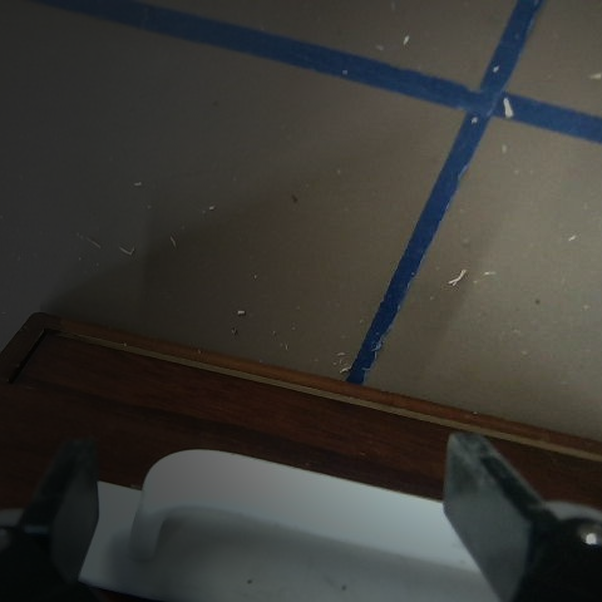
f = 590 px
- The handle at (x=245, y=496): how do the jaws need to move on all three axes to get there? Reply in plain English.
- It needs 0.7 centimeters to the left, 1.9 centimeters down and 0.5 centimeters forward.
